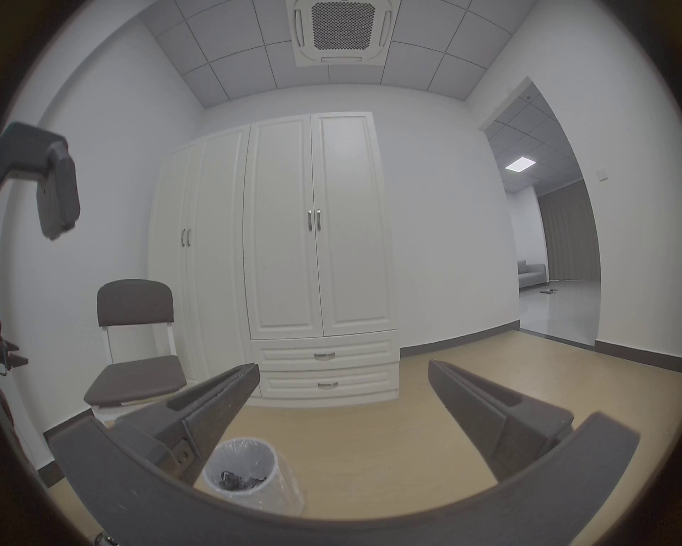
From the look of it, the spot at pixel (400, 249) is 149.3 centimetres from the camera.
The actual distance between the spot at pixel (259, 283) and the spot at pixel (400, 249) is close to 112.1 centimetres.
The distance between the lens and the spot at pixel (257, 194) is 92.0 centimetres.
Checking the spot at pixel (259, 283) against the spot at pixel (448, 117), the farther from the camera turns out to be the spot at pixel (448, 117).
